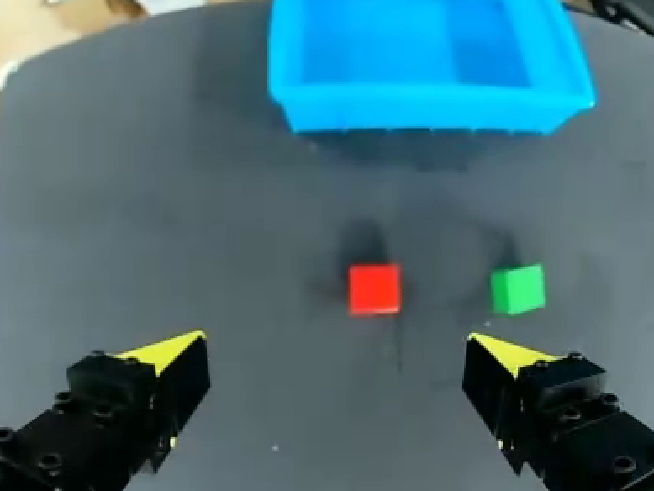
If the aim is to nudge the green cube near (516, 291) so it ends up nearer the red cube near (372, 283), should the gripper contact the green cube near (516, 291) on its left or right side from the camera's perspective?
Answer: right
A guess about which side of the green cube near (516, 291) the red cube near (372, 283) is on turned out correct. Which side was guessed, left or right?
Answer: left
